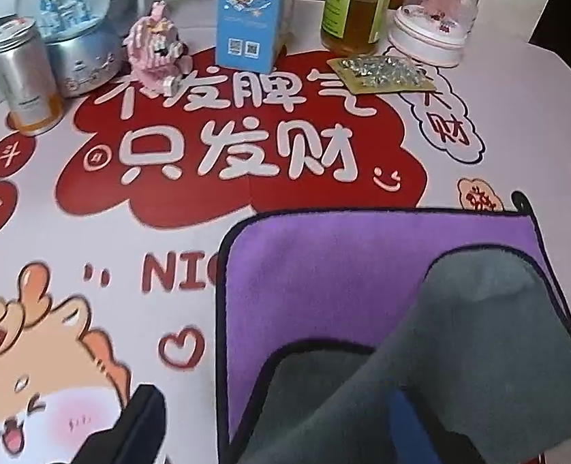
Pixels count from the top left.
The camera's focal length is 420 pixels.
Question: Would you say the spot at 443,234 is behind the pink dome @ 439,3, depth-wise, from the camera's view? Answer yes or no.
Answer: no

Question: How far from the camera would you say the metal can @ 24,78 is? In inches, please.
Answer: 12 in

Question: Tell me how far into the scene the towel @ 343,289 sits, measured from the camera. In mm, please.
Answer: 285 mm

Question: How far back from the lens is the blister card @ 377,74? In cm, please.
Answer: 45 cm

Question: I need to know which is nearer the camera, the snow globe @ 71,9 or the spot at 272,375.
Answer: the spot at 272,375

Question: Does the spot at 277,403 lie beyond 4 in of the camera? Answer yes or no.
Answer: yes

